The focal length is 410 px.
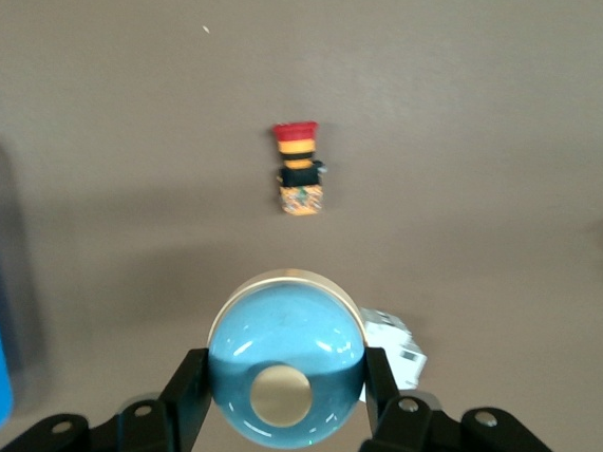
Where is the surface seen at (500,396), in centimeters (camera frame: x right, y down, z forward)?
(21.5, 18.4, 43.6)

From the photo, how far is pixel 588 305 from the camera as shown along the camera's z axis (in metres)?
0.423

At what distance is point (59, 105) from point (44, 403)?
0.909 feet

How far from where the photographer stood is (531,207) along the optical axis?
395 millimetres

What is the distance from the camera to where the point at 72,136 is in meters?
0.347

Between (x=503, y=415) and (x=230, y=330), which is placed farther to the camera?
(x=230, y=330)

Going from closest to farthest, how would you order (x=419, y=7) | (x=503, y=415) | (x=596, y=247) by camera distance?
(x=503, y=415) < (x=419, y=7) < (x=596, y=247)

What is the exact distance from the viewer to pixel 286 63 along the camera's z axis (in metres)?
0.350

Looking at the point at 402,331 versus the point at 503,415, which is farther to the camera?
the point at 402,331

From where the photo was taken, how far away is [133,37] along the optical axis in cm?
33.5

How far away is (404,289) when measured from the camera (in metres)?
0.401

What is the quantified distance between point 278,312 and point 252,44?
0.896ft

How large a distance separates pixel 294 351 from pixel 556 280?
382 millimetres

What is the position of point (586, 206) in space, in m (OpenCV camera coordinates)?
(0.287, -0.020, 0.400)

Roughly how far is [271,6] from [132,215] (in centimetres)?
21.7

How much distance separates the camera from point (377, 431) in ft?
0.332

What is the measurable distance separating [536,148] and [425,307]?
0.620 ft

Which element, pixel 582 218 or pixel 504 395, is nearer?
pixel 582 218

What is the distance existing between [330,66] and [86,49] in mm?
203

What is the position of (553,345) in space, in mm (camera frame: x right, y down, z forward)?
(270, 128, 429)

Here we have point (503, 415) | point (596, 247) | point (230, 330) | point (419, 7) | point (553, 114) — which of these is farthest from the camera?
point (596, 247)

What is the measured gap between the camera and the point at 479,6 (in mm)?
353

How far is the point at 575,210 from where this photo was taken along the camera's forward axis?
0.400 meters
